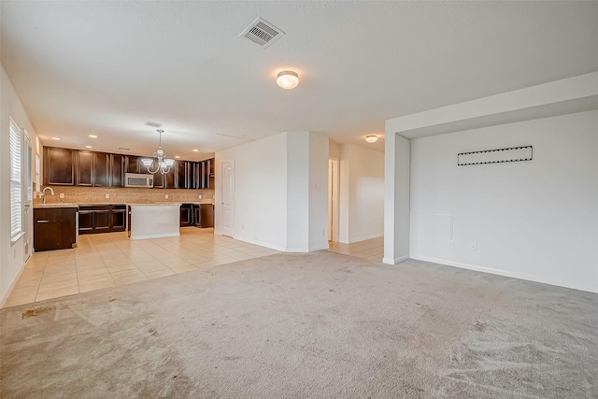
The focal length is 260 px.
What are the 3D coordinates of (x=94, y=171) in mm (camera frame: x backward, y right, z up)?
(-7699, -6131, 842)

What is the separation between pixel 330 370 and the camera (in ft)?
5.61

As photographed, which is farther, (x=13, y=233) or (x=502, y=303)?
(x=13, y=233)

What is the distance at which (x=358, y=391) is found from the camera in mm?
1528

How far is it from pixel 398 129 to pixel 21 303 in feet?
17.8

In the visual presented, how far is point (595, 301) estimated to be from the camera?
2910mm

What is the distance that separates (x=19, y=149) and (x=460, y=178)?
6679 mm

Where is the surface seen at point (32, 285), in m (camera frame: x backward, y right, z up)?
(-3.24, -3.38, -1.09)

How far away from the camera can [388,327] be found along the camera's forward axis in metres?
2.29

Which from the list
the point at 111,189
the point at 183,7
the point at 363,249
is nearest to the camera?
the point at 183,7

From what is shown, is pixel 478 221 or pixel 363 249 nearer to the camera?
pixel 478 221

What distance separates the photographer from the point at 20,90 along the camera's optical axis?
130 inches

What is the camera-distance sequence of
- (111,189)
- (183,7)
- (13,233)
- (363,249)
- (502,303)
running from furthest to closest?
(111,189) > (363,249) > (13,233) > (502,303) > (183,7)

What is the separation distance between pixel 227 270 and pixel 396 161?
3.36 metres

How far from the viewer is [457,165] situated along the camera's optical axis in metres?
4.34

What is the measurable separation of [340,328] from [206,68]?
2.94 meters

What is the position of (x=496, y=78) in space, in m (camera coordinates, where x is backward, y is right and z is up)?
(-2.89, 2.23, 1.37)

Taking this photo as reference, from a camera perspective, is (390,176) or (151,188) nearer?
(390,176)

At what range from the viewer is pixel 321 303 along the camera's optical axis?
2801mm

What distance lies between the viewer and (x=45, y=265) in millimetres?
4125

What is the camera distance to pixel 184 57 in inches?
101

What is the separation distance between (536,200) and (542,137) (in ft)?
2.89

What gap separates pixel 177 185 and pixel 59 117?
4883mm
